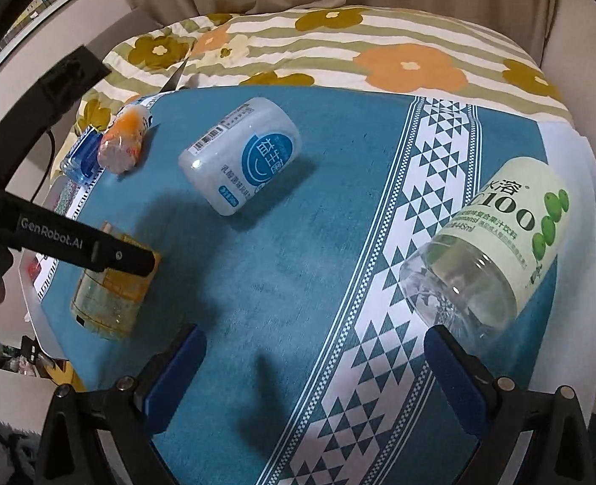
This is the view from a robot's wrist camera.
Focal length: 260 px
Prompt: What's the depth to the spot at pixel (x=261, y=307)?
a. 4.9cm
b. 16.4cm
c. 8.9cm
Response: b

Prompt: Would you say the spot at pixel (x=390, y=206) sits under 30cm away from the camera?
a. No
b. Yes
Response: b

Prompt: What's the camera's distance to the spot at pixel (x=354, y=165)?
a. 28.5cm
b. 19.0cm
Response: b

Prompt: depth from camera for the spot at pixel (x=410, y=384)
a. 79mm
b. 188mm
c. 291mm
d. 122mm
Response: d

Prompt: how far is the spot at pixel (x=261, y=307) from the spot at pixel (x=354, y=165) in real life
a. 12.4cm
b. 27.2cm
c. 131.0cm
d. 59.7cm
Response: a

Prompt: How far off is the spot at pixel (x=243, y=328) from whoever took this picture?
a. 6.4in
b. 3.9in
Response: a

